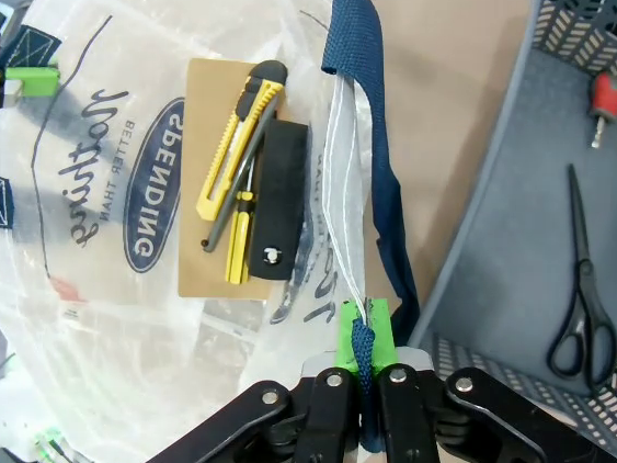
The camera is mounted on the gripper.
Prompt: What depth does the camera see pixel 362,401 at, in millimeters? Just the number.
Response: 110

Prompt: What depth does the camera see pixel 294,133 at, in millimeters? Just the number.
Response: 221

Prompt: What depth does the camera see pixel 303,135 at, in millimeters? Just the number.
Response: 223

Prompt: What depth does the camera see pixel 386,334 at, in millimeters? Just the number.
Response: 128

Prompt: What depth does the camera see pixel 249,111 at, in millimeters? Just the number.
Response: 231

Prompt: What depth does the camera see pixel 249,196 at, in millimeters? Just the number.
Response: 224

